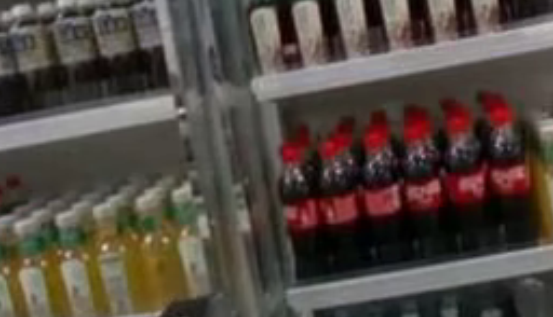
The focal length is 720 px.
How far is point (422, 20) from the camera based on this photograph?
3.900ft

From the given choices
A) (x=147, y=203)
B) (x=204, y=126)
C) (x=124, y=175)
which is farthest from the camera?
(x=124, y=175)

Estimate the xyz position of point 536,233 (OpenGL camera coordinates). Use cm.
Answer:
(43.4, -12.6, -115.3)

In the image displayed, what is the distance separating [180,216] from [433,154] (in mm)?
443

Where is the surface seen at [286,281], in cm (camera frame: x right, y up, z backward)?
(2.0, -20.7, -122.1)

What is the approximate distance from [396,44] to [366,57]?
0.064 metres

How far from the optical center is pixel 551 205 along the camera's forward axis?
3.667 feet

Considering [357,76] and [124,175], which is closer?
[357,76]

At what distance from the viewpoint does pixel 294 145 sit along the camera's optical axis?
4.015 ft

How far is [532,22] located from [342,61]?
1.030 ft

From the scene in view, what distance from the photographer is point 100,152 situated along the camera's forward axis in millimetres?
1583

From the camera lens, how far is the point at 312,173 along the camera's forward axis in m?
1.211

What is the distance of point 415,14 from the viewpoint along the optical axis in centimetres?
119.1

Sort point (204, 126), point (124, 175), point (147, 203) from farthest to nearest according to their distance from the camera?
1. point (124, 175)
2. point (147, 203)
3. point (204, 126)

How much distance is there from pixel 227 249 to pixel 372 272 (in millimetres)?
249

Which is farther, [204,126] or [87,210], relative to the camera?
[87,210]

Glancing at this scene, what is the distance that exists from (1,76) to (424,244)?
795mm

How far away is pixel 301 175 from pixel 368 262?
0.185m

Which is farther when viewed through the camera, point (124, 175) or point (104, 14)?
point (124, 175)

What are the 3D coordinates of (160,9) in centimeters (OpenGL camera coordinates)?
(-17.0, 22.4, -110.1)

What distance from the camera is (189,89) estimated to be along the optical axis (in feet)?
3.598

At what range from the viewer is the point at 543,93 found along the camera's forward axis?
4.632ft

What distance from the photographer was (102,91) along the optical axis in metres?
1.302
